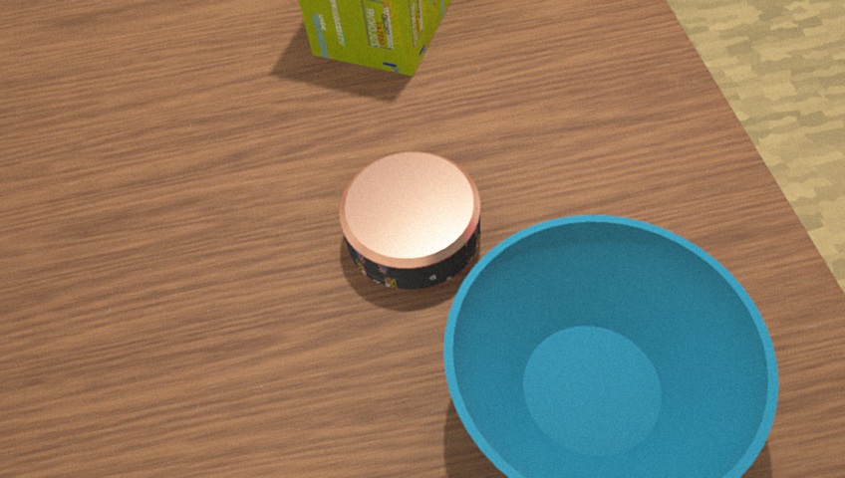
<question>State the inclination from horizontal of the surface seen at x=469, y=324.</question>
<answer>61°</answer>
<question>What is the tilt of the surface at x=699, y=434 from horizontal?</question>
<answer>51°</answer>
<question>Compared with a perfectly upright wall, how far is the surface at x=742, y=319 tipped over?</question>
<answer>19°</answer>
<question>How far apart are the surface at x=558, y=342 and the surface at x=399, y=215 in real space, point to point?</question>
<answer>11.7 cm</answer>
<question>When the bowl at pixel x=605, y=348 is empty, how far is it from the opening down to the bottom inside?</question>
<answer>5.2 cm</answer>
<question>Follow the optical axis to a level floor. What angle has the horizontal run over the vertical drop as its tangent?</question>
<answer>33°</answer>
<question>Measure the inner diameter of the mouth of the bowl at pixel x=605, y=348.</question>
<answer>14.6 cm</answer>
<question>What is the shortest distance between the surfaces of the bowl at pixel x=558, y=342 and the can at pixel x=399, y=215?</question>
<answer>3.3 cm</answer>
